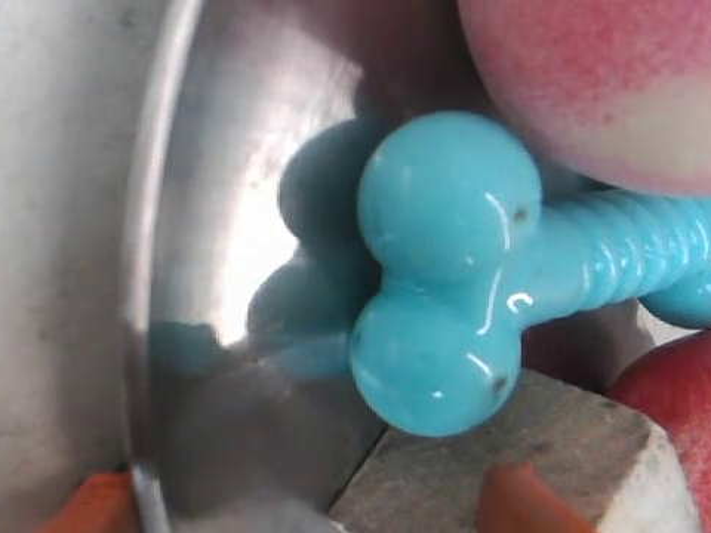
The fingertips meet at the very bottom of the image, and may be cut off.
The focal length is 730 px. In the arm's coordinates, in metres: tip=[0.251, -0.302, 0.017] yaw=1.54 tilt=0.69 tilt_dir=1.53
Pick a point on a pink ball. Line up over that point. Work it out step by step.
Pink ball: pixel (651, 95)
Spot straight below the gripper: (274, 480)
Offset right in the image ≈ 0.033 m
Offset up in the image ≈ 0.066 m
Image right, in the arm's axes = (cos(yaw), sin(yaw)) = (cos(1.54), sin(1.54)) = (0.031, 1.000)
Image up, in the arm's axes = (-sin(yaw), cos(yaw)) = (-1.000, 0.031)
Move = offset right * image right + offset up * image up = 0.033 * (0.031, 1.000) + 0.066 * (-1.000, 0.031) = (-0.065, 0.035) m
Target = tip + move = (0.251, -0.302) + (-0.065, 0.035) = (0.186, -0.267) m
Distance to move = sqrt((-0.065)^2 + 0.035^2) = 0.074 m
Already lined up (within 0.02 m)? 0.074 >= 0.02, so no
